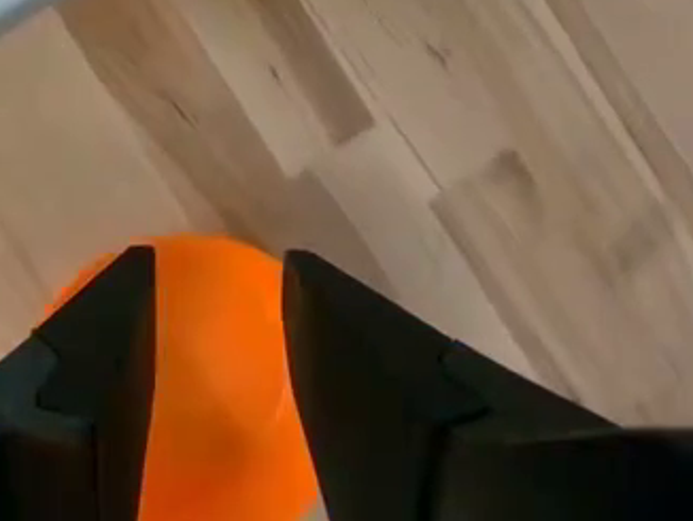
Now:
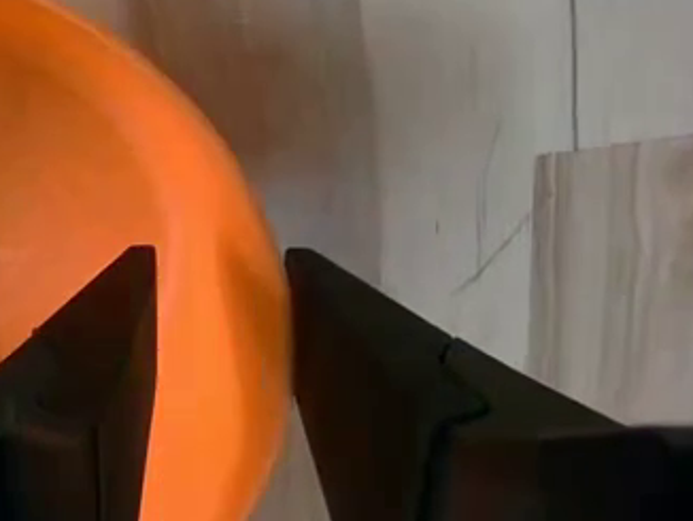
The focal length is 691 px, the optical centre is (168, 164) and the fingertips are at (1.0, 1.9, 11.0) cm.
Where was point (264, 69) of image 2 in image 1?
[291, 222]
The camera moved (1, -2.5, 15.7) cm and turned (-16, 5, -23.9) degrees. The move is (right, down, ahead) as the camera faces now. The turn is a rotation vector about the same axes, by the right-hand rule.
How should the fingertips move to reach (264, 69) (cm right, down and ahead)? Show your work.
Same point in image 1: (291, 222)
Lens distortion: small, but the shift is too small to rely on once the turn is undone
Estimated depth ≈ 13.0 cm
Right of the camera = (x − centre x) × depth ÷ focal length = (264 − 168) × 13.0 ÷ 691 = 1.8 cm
Down from the camera = (y − centre y) × depth ÷ focal length = (69 − 164) × 13.0 ÷ 691 = -1.8 cm
From the fingertips = (right, down, depth) − fingertips = (1.8, -1.8, 13.0) − (1.0, 1.9, 11.0) = (0.8, -3.7, 2.0) cm
Between the fingers? no
